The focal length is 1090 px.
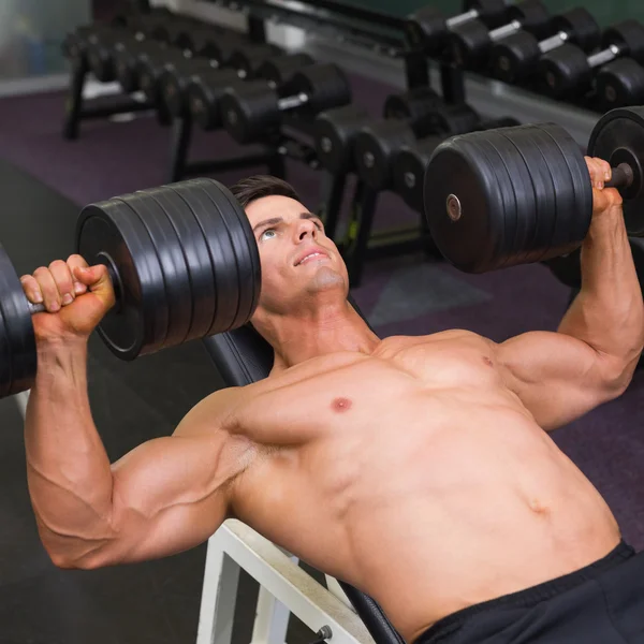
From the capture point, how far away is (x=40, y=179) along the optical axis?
15.2 ft

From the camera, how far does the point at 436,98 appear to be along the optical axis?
3607 millimetres

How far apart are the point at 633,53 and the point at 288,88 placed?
3.85 ft

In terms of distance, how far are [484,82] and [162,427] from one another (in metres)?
3.33

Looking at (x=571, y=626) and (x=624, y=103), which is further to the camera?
(x=624, y=103)

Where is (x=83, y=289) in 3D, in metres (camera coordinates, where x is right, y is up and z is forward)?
(-0.31, 0.04, 1.39)

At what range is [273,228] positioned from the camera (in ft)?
5.76

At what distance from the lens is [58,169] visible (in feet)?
15.5

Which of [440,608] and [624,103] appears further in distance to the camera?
[624,103]

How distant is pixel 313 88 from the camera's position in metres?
3.72

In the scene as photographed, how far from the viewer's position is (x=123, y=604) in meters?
2.21

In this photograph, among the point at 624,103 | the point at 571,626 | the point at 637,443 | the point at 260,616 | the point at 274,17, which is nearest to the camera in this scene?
the point at 571,626

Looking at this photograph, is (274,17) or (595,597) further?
(274,17)

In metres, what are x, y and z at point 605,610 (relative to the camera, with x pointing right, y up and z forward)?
(0.36, -0.36, 1.37)

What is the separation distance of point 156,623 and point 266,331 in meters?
0.73

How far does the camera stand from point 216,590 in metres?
1.88

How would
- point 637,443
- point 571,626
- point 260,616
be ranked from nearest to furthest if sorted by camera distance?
point 571,626, point 260,616, point 637,443

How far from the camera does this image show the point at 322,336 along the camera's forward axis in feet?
5.66

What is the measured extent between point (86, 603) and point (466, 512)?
42.9 inches

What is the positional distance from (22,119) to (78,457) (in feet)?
14.5

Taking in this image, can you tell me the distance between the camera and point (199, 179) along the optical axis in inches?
61.0

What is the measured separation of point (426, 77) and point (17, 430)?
1.91 meters

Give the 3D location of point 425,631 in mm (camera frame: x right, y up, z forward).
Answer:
(130, -390, 1374)
